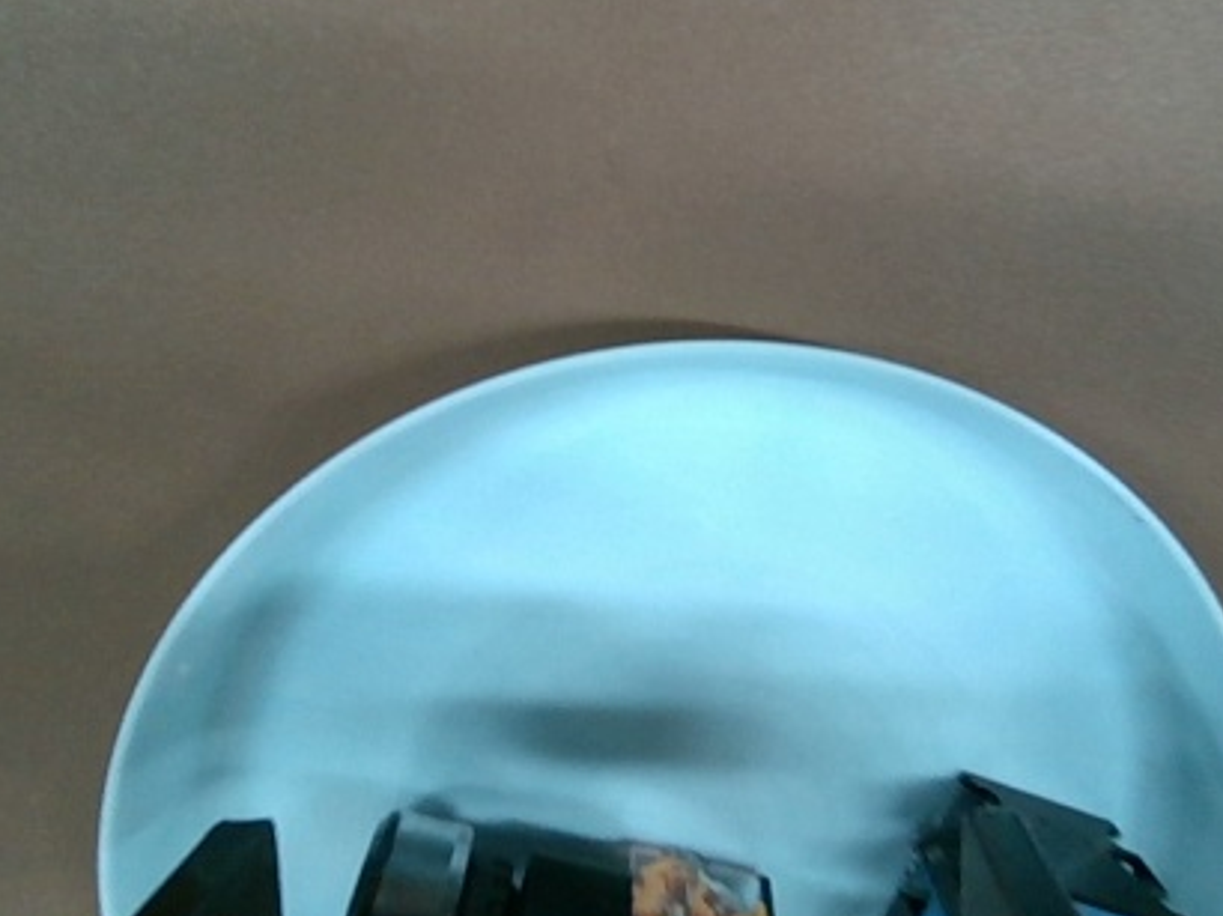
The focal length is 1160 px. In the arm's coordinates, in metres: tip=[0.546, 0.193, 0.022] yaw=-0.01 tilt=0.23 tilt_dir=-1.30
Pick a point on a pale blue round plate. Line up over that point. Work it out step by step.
Pale blue round plate: pixel (714, 598)
Spot straight below the gripper: (627, 720)
Offset right in the image: about 0.015 m
Offset up in the image: about 0.021 m
Image right, in the arm's axes = (cos(yaw), sin(yaw)) = (cos(-0.01), sin(-0.01)) = (1.000, -0.010)
Image up, in the arm's axes = (-sin(yaw), cos(yaw)) = (0.010, 1.000)
Move = offset right * image right + offset up * image up = 0.015 * (1.000, -0.010) + 0.021 * (0.010, 1.000) = (0.015, 0.021) m
Goal = tip + move = (0.546, 0.193) + (0.015, 0.021) = (0.561, 0.214) m
Distance to move = sqrt(0.015^2 + 0.021^2) = 0.026 m
Lined up to begin with (within 0.02 m)? 0.026 >= 0.02, so no
